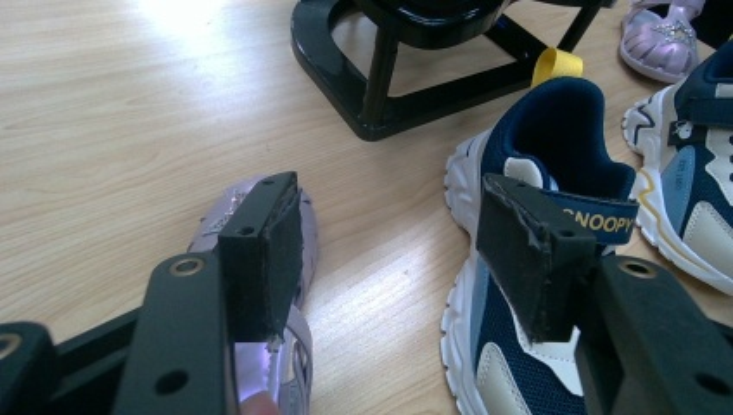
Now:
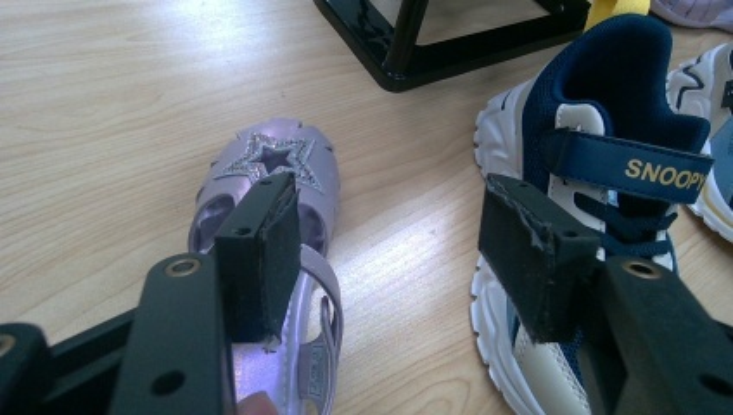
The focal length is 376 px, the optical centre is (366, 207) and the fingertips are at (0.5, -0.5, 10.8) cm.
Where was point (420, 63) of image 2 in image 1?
[393, 113]
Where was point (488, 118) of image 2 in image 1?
[455, 163]
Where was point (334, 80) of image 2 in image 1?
[315, 132]
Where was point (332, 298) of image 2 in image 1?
[303, 344]
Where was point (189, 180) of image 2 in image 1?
[181, 233]
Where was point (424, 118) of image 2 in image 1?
[398, 164]
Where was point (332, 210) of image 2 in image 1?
[310, 259]
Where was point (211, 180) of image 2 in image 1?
[200, 236]
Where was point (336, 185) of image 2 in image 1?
[313, 235]
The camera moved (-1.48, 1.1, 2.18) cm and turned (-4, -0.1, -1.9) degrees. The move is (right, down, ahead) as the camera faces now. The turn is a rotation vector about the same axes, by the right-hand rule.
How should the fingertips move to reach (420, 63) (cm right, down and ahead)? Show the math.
Match in image 1: (393, 113)
Lens distortion: small
With the camera's turn undone = (393, 113) rotated by (4, 0.1, 1.9) degrees = (398, 86)
Shift in y = 86 - 63 = 23 px
Pixels from centre = 86 - 207 = -121 px
Depth = (focal length * move down - pixels from centre * move ahead) / shift = (376 * 1.1 - (-121) * 2.18) / 23 = (413.6 - (-263.78)) / 23 = 677.38 / 23 = 29.5 cm
Right of the camera = (x - centre x) * depth / focal length = (420 - 366) * 29.5 / 376 = 4.2 cm
Down from the camera = (y - centre y) * depth / focal length = (63 - 207) * 29.5 / 376 = -11.3 cm
From the fingertips = (right, down, depth) - fingertips = (4.2, -11.3, 29.5) - (0.5, -0.5, 10.8) = (3.7, -10.8, 18.7) cm
Between the fingers? no
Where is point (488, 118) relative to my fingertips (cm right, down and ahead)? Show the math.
Match in image 1: (455, 163)
Lens distortion: small
With the camera's turn undone = (455, 163) rotated by (4, 0.1, 1.9) degrees = (458, 139)
Shift in x = 458 - 488 = -30 px
Pixels from centre = 458 - 366 = 92 px
Depth = (focal length * move right - pixels from centre * move ahead) / shift = (376 * (-1.48) - 92 * 2.18) / (-30) = (-556.48 - 200.56) / (-30) = -757.04 / (-30) = 25.2 cm
Right of the camera = (x - centre x) * depth / focal length = (488 - 366) * 25.2 / 376 = 8.2 cm
Down from the camera = (y - centre y) * depth / focal length = (118 - 207) * 25.2 / 376 = -6.0 cm
From the fingertips = (right, down, depth) - fingertips = (8.2, -6.0, 25.2) - (0.5, -0.5, 10.8) = (7.7, -5.5, 14.4) cm
Between the fingers? no
